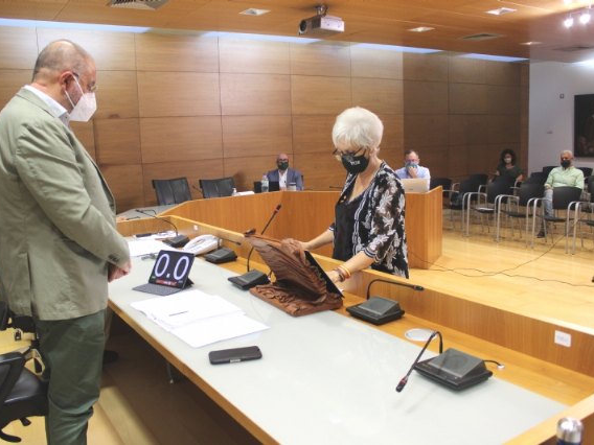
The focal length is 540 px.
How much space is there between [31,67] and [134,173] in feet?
5.90

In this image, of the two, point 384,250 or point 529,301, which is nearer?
point 384,250

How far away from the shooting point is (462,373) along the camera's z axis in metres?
1.38

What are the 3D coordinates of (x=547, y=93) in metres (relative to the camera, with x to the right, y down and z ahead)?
(5.47, -2.82, 11.81)

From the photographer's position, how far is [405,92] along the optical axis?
9.98 m

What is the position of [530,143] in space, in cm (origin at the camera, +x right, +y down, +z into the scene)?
(527, -178, 1219)

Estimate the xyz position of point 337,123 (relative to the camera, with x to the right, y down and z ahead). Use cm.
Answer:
(17, -42, 227)

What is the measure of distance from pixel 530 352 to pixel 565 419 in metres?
0.81

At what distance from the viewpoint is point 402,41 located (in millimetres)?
8511

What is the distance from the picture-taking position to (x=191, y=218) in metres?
5.90

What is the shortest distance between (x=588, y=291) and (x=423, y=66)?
6400 mm

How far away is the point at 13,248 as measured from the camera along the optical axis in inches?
62.7

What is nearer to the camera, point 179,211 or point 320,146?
point 179,211

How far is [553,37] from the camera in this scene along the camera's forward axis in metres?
8.32

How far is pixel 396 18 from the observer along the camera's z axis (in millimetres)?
6670

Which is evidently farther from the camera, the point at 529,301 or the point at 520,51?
the point at 520,51

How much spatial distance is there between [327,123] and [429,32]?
7.09 ft

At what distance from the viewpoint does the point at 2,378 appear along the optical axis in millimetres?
1859

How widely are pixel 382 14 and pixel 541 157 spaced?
7.27m

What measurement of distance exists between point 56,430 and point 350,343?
0.97m

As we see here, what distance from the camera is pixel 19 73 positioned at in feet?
21.2

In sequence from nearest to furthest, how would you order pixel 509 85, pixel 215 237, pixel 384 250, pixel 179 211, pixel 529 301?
1. pixel 384 250
2. pixel 215 237
3. pixel 529 301
4. pixel 179 211
5. pixel 509 85

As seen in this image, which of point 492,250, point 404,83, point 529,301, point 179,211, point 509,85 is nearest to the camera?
point 529,301
